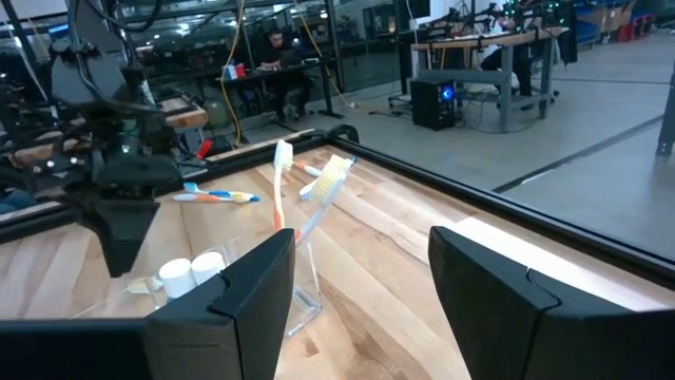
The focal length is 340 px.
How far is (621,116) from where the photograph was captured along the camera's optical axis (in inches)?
121.88

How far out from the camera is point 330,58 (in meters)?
4.598

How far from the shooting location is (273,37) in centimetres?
433.2

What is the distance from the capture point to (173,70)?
403.6 cm

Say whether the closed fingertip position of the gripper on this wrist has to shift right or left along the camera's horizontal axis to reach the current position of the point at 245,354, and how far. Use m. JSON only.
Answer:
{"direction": "left", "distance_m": 0.027}

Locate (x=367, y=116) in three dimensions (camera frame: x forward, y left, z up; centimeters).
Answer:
(465.6, -43.4, 96.4)

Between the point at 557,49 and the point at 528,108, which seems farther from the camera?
the point at 528,108

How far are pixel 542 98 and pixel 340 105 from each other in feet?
9.009

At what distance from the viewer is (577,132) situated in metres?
2.932

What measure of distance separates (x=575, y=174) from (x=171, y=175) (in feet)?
8.596

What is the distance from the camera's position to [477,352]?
0.084 m

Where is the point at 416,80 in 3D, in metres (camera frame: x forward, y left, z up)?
(3.607, -0.848, 1.126)

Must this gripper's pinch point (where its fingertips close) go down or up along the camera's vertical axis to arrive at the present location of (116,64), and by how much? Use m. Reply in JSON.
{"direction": "up", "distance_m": 0.144}

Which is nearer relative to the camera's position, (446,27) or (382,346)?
(382,346)

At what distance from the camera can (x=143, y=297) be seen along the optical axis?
1.271ft

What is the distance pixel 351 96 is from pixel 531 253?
505.1 cm

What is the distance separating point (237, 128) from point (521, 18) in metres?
3.394

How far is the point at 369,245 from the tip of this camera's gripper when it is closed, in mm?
311

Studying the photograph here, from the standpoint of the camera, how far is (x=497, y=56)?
3260 mm

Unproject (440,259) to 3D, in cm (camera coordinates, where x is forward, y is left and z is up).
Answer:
(10.7, -3.3, -2.2)

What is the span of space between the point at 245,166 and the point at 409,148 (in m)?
2.684

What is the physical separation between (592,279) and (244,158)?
65.7 cm

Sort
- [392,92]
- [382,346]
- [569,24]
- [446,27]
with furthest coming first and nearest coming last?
[392,92], [446,27], [569,24], [382,346]

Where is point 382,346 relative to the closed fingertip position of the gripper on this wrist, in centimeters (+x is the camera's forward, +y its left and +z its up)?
(16.9, -2.8, -11.1)

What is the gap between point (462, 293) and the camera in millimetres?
88

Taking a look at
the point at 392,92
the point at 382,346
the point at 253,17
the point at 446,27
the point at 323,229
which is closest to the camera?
the point at 382,346
